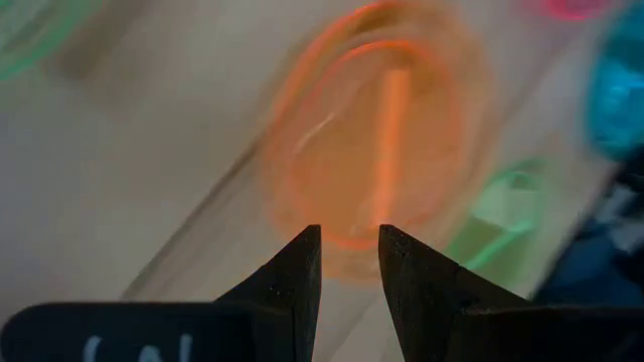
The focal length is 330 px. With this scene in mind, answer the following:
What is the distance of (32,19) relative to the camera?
0.352 feet

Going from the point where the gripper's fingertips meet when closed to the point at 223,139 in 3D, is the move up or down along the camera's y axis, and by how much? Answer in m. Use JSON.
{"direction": "up", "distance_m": 0.040}

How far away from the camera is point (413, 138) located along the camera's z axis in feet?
0.676

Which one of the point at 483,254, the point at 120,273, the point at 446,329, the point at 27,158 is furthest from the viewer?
the point at 483,254

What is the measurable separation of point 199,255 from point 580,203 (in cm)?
39.9

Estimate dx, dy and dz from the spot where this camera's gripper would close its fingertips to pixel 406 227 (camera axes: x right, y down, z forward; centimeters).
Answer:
(4.7, 1.1, 11.8)

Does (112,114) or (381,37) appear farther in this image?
(381,37)

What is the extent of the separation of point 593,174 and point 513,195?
145mm

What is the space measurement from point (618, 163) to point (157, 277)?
0.457 meters

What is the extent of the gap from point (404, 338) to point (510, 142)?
232mm

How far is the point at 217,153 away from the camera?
150mm

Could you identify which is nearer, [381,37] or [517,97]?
[381,37]

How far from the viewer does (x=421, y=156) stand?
214mm

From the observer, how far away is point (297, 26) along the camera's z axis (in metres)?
0.151

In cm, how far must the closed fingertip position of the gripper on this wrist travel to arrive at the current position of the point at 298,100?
8.3

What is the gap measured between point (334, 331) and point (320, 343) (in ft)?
0.040

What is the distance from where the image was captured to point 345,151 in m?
0.183

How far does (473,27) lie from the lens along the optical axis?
204 mm

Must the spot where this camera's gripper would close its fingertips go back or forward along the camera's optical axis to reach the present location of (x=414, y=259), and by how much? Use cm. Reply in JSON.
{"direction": "back", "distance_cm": 3.3}

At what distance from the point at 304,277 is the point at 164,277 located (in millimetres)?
114

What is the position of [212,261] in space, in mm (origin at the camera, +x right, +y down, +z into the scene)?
(-56, 39, 164)

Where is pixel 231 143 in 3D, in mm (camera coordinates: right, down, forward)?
(-43, -19, 152)

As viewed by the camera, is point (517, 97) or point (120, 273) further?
point (517, 97)

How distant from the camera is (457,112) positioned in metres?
0.219

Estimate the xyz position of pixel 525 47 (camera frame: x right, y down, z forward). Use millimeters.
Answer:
(147, -100, 235)

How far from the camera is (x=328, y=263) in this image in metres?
0.202

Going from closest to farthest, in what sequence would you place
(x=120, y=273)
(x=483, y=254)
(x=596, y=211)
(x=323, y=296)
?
1. (x=120, y=273)
2. (x=323, y=296)
3. (x=483, y=254)
4. (x=596, y=211)
